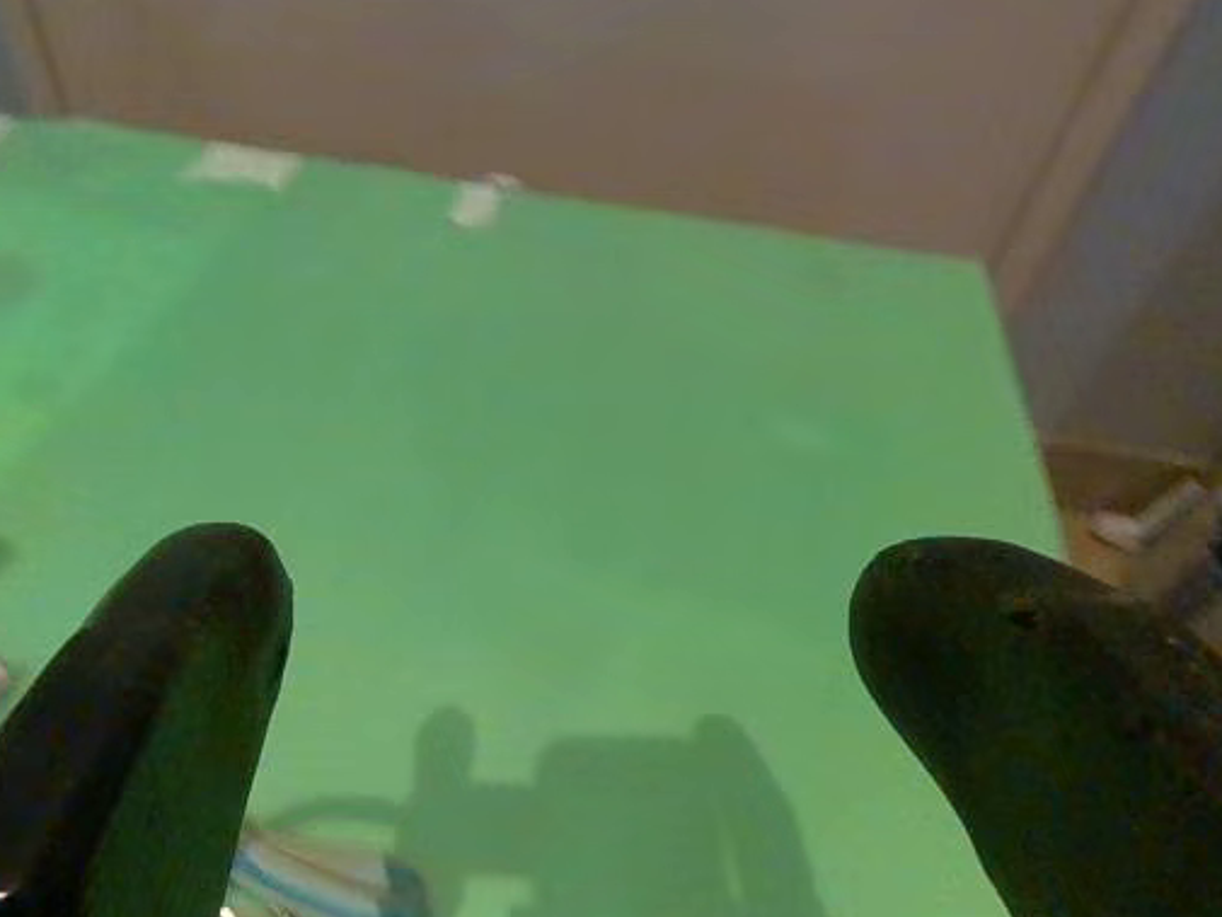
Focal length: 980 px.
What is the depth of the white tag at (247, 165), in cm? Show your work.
True size ≈ 4.8 cm
Endpoints: (196, 160), (297, 171)
Size in the image = √((297 − 196)² + (171 − 160)²) = 102 px
Distance = focal length × true size ÷ size in the image = 980 × 4.8 ÷ 102 = 46.1 cm
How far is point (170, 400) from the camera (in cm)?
34.3
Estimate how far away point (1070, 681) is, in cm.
7.1
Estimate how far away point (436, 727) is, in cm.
26.2
